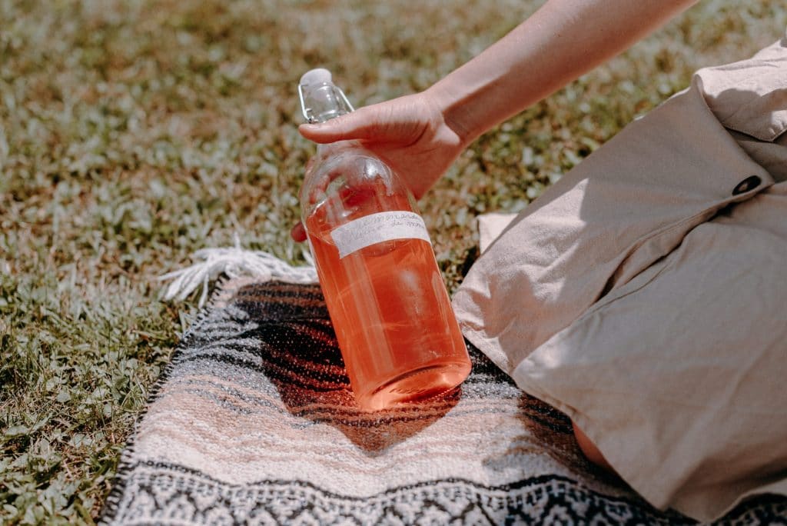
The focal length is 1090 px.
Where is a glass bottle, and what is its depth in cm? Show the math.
Location: (376, 267)
Edges: (310, 71), (419, 397)
Span in pixels = sqrt((419 - 310)^2 + (397 - 71)^2) = 344 px
Actual span: about 29.0 cm
Distance = focal length * actual span / span in pixels = 1090 * 29.0 / 344 = 91.9 cm
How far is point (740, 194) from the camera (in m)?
0.858
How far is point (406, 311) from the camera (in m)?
0.909
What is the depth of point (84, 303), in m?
1.089
